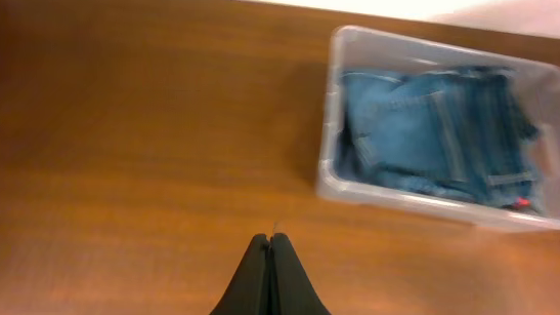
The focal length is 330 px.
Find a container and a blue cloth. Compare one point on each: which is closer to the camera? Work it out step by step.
Container: pixel (365, 48), depth ≈ 57.1 cm
Blue cloth: pixel (438, 132), depth ≈ 51.5 cm
Compare the depths: 51.5 < 57.1
Closer: blue cloth
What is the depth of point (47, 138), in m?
0.560
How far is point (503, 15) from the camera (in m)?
0.724
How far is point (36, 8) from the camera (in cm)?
67.2
